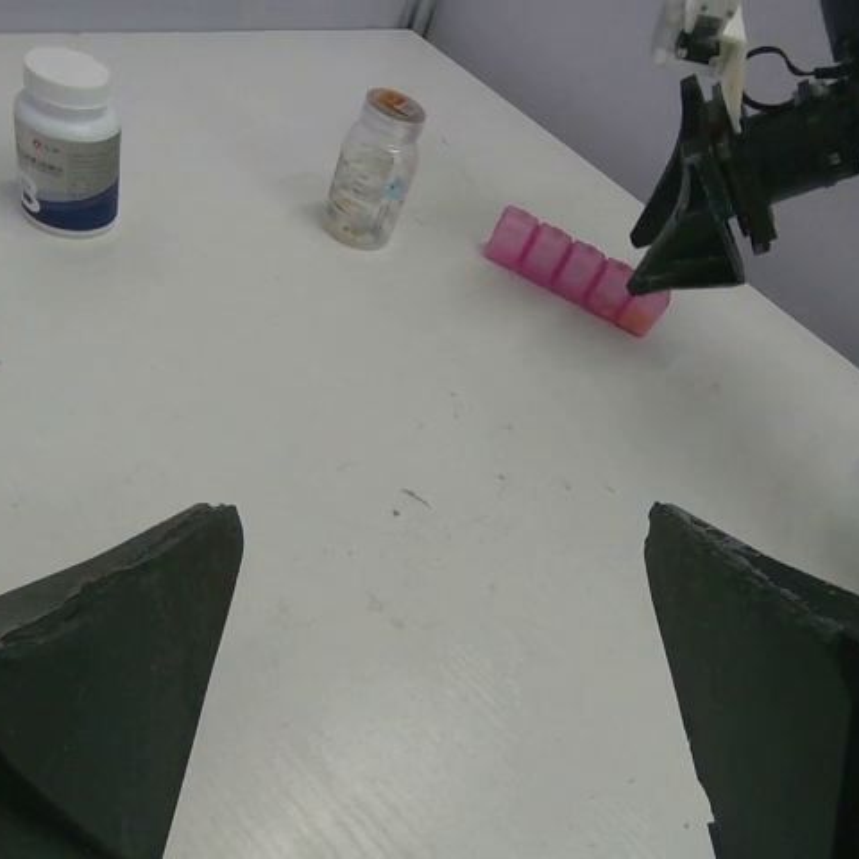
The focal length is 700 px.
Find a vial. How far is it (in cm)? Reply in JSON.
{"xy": [378, 160], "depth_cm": 44.3}
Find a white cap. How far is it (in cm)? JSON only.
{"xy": [61, 76], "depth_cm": 34.2}
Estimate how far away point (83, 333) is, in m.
0.356
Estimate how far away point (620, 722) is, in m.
0.322
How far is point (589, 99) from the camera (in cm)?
74.6
